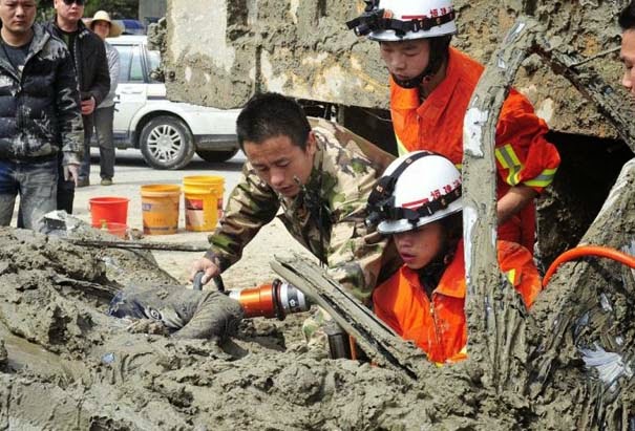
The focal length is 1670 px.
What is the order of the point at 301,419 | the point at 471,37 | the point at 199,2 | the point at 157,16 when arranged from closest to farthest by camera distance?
1. the point at 301,419
2. the point at 471,37
3. the point at 199,2
4. the point at 157,16

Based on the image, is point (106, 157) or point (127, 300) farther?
point (106, 157)

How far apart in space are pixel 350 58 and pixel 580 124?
94.7 inches

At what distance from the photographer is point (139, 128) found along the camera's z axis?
2358 centimetres

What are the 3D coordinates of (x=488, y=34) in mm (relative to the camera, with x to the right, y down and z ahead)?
(852, -904, 8339)

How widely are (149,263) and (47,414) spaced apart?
3.94 meters

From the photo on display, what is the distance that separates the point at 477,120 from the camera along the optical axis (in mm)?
4901

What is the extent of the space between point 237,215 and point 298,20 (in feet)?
10.4

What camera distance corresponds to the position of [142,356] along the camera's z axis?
517cm

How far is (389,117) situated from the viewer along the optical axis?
1010cm

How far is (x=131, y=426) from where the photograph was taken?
4.39 metres

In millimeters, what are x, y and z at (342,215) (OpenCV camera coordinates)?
(99, 0, 6602)

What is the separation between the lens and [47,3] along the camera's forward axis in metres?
37.2

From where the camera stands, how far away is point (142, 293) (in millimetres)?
6822

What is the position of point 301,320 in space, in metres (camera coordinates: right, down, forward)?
(-0.08, 0.54, 8.60)

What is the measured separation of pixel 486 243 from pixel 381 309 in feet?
5.53

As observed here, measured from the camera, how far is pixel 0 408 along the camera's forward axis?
4482 millimetres

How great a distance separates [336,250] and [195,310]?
597 mm

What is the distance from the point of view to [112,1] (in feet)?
167

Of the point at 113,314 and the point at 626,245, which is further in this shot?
the point at 113,314

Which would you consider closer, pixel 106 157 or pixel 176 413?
pixel 176 413

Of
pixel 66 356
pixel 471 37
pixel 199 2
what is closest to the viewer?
pixel 66 356

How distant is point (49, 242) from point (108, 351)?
5.97ft
